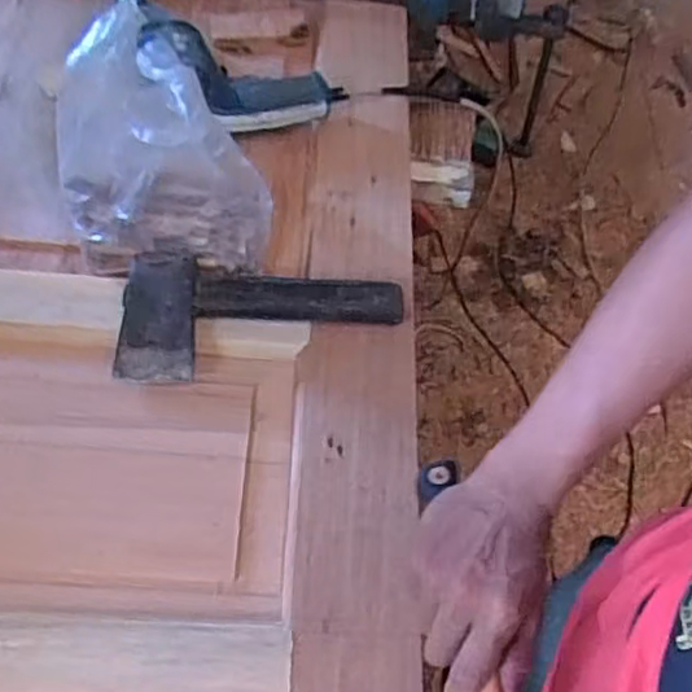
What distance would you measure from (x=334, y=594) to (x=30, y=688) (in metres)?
0.22

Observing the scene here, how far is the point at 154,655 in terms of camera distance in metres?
0.56

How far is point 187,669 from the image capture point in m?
0.56

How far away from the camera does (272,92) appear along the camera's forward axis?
85.4 centimetres

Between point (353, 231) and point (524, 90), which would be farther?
point (524, 90)

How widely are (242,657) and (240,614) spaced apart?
3.6cm

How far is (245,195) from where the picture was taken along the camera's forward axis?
0.77 meters

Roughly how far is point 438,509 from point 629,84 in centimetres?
249.7

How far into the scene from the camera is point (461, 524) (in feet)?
1.62

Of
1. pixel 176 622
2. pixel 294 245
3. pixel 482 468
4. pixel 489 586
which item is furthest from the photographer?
pixel 294 245

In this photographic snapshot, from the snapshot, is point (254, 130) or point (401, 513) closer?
point (401, 513)

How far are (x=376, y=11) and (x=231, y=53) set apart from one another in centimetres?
19.7

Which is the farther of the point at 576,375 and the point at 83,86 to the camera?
the point at 83,86

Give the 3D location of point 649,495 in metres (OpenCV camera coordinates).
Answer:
(0.654, 0.322, 1.712)

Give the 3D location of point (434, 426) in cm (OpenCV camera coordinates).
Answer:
(18.6, 17.0, 168.5)

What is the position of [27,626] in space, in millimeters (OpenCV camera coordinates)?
(-228, 201, 575)

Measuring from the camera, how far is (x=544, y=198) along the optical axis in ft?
7.30

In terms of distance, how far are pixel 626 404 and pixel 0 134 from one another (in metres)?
0.70

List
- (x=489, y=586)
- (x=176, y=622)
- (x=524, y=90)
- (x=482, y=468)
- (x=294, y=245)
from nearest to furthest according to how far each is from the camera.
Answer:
(x=489, y=586) < (x=482, y=468) < (x=176, y=622) < (x=294, y=245) < (x=524, y=90)

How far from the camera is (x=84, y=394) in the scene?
2.269 ft

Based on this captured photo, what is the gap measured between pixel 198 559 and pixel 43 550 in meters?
0.12

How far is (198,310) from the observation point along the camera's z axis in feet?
2.35

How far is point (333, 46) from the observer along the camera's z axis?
3.489 feet
